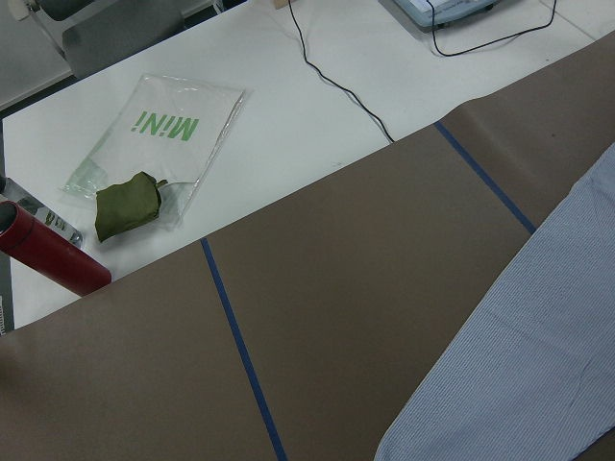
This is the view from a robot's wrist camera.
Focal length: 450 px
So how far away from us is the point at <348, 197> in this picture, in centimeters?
Looks like 66.0 cm.
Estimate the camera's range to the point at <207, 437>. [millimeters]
It's roughly 533 mm from the lens.
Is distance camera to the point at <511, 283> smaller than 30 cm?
Nope.
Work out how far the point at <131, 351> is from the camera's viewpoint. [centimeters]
I'd estimate 61.0 cm.
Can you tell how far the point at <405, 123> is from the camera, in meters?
About 0.842 m from the camera.
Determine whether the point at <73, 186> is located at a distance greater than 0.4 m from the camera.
Yep.
